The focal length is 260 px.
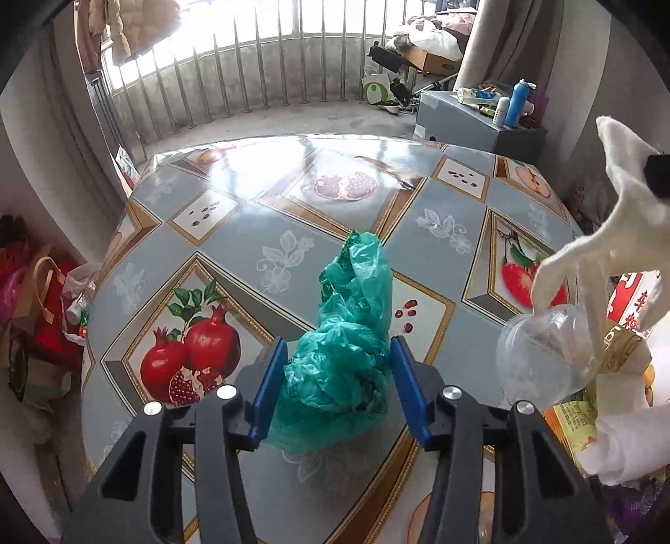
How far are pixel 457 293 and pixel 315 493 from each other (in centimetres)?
16.9

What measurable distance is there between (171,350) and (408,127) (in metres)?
1.672

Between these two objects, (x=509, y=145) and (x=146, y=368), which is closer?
(x=146, y=368)

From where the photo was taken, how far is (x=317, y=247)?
0.203 metres

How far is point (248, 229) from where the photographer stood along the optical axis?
213 millimetres

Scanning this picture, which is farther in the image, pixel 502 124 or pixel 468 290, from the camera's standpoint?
pixel 502 124

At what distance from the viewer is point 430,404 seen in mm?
69

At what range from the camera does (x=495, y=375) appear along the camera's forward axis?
146mm

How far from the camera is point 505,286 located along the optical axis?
185 millimetres

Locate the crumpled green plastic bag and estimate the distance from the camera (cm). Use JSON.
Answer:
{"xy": [348, 330], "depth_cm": 10.0}

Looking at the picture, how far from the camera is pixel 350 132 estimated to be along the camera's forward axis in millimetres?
1264

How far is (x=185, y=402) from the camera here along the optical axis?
13.4cm

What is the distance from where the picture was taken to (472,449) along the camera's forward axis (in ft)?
0.154

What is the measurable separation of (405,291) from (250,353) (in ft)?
0.378

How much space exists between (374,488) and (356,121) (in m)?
1.658

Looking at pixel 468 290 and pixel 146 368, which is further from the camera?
pixel 468 290

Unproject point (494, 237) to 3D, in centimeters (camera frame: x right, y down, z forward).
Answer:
(15.5, -4.4, 21.4)

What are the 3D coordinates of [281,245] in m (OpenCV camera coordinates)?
(-0.043, -0.030, 0.204)
